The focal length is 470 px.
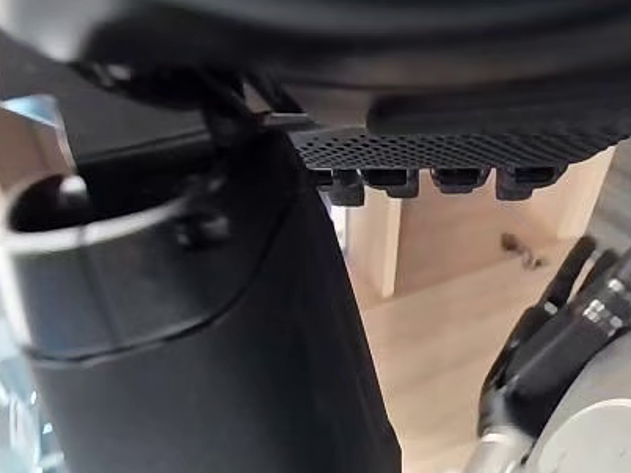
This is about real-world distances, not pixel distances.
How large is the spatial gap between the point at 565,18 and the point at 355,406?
0.165ft

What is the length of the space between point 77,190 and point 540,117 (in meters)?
0.05

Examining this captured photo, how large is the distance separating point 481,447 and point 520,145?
0.24 m

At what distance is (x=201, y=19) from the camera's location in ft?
0.16

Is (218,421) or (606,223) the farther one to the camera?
(606,223)

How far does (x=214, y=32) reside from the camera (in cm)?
4.9

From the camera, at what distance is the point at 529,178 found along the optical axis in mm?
112

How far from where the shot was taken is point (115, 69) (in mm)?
55

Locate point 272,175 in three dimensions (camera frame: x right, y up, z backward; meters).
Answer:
(-0.005, 0.007, -0.056)

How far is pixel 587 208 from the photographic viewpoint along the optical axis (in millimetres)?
852

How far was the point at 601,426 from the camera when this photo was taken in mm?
172

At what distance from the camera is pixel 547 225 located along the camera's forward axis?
88.5cm

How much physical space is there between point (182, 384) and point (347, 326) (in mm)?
23

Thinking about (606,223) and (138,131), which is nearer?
(138,131)

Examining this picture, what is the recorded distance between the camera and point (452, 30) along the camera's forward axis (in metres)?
0.04

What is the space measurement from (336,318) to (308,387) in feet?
0.03

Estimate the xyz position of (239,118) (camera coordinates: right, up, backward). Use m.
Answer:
(-0.008, 0.013, -0.058)

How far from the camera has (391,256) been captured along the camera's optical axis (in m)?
0.70

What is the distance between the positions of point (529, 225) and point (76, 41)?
96.8 cm

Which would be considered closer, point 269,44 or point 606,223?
point 269,44

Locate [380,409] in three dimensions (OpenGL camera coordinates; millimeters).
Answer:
(10, -28, -73)
